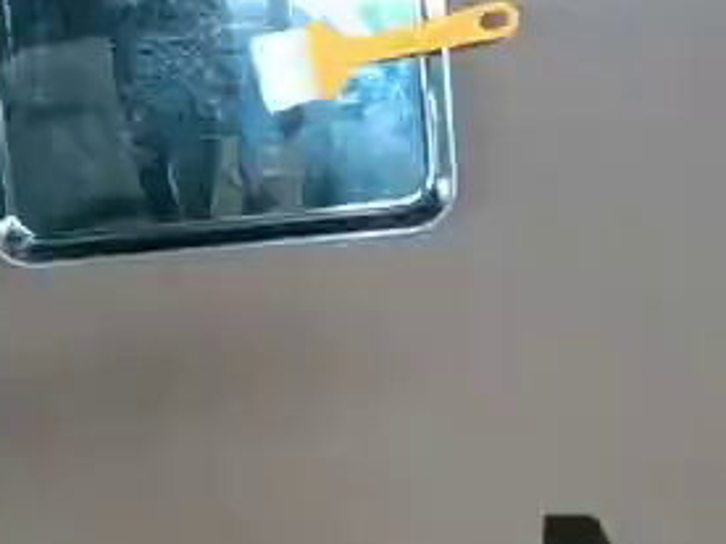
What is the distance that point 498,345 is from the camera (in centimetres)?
61.1

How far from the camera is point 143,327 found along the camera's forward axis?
1.943 ft

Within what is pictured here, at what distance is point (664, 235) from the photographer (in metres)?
0.60

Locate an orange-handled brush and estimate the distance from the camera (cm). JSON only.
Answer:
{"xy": [369, 45], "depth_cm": 55.7}

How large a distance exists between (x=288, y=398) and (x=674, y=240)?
0.800ft

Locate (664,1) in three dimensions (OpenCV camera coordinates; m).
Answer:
(0.171, -0.154, 0.574)

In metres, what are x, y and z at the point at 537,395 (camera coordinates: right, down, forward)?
(0.103, 0.072, 0.619)

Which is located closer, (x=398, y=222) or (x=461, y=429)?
(x=398, y=222)

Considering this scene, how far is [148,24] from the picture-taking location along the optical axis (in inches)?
21.81

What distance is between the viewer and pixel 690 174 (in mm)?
597

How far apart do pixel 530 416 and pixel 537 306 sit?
6.7 cm

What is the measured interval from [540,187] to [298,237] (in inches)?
5.61

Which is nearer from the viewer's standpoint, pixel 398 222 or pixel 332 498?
pixel 398 222

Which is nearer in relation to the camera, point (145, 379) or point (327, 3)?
point (327, 3)

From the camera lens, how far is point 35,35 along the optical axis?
549 millimetres

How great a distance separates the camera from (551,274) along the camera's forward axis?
604 millimetres

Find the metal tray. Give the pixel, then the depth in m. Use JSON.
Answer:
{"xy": [17, 203], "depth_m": 0.568}

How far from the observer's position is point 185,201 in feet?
1.90

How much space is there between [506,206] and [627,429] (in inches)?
6.09
